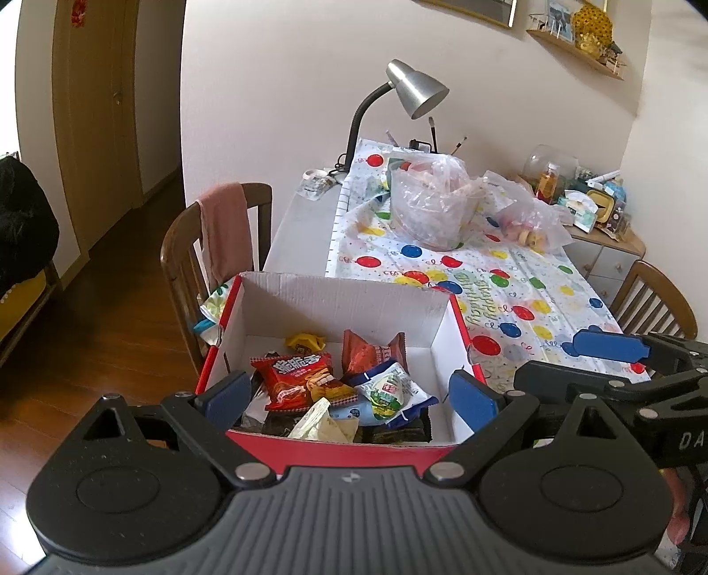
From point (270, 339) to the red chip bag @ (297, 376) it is 12.6cm.
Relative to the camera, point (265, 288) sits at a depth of 40.3cm.
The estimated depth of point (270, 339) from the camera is 44.8cm.
